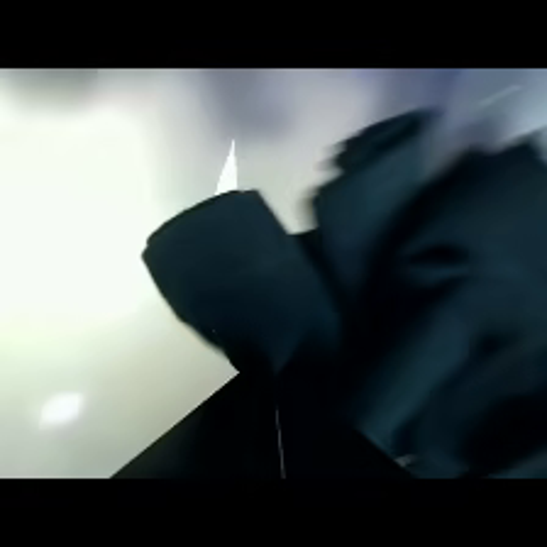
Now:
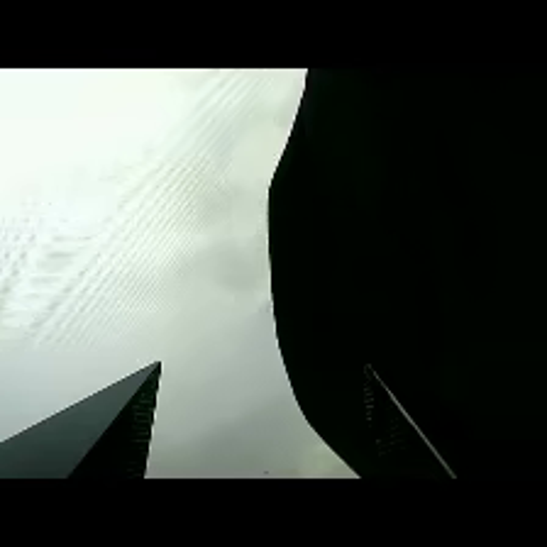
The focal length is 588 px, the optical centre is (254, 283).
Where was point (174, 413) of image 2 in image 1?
out of view
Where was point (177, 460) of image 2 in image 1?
out of view
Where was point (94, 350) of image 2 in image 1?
out of view
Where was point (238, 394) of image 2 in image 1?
out of view
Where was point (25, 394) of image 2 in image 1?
out of view
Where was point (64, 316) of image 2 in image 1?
out of view
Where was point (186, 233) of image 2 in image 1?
out of view
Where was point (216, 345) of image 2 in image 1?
out of view
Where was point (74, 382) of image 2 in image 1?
out of view
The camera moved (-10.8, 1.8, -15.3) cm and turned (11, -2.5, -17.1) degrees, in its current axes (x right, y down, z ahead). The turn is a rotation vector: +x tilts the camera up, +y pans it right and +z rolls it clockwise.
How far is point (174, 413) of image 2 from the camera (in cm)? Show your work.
In image 1: out of view, so can't triangulate
Depth by eye ≈ 30.3 cm
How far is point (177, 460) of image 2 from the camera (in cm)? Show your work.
In image 1: out of view, so can't triangulate
Depth by eye ≈ 31.5 cm
